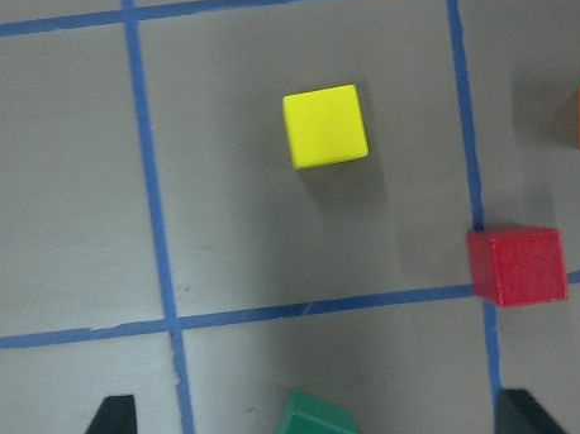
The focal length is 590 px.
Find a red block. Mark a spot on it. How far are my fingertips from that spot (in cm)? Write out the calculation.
Where the fingertips would meet: pixel (311, 405), depth ~ 16.0 cm
Red block: pixel (517, 262), depth ~ 39.9 cm
Ahead = object depth - fingertip depth = 39.9 - 16.0 = 23.9 cm
Right of the fingertips ~ 15.9 cm
Down from the fingertips ~ -1.1 cm
Distance = sqrt(ahead**2 + right**2 + down**2) = sqrt(23.9**2 + 15.9**2 + (-1.1)**2) = 28.7 cm
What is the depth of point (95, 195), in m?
0.450
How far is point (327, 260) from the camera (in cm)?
44.9
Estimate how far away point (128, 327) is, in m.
0.451
